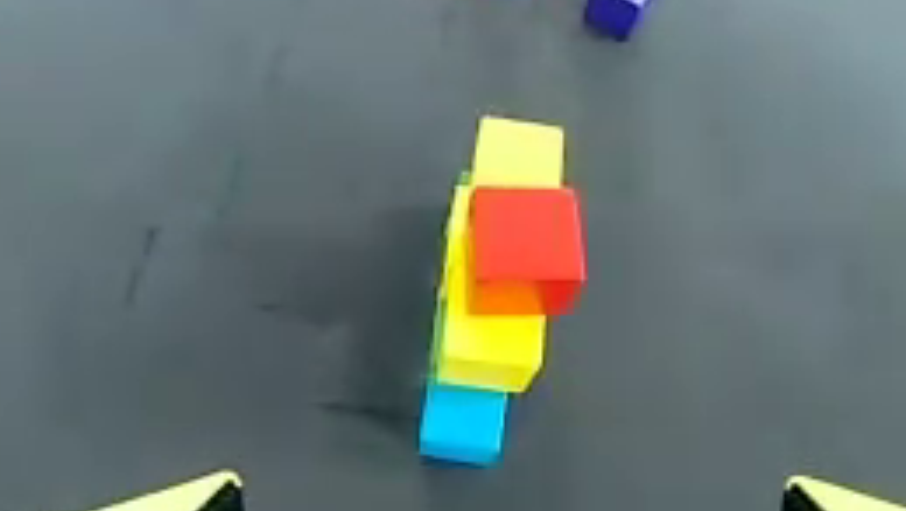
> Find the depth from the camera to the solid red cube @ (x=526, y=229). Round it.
22cm
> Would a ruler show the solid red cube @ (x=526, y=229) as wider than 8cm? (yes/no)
no
